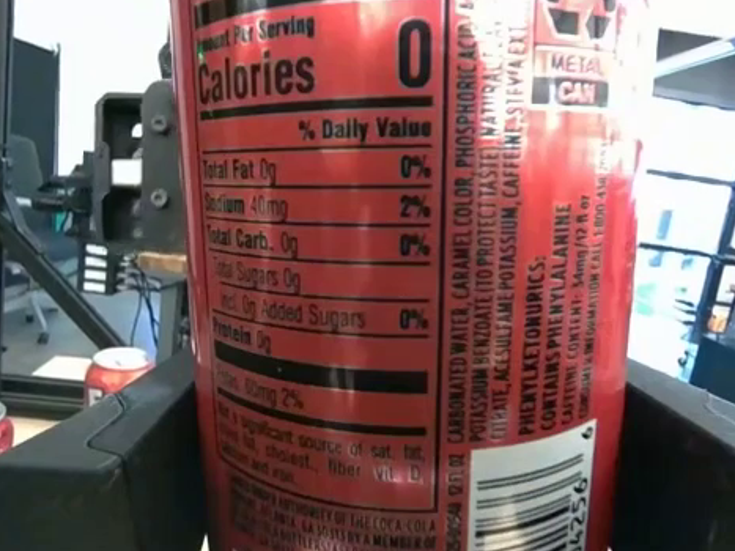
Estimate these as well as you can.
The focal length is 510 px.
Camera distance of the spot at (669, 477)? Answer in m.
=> 0.071 m
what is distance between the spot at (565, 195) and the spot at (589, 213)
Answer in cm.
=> 0.5 cm
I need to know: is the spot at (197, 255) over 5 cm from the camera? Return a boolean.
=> true
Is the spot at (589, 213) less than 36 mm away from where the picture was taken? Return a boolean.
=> false
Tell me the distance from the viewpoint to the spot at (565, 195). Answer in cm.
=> 6.1 cm
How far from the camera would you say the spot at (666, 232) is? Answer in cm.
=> 456.4 cm
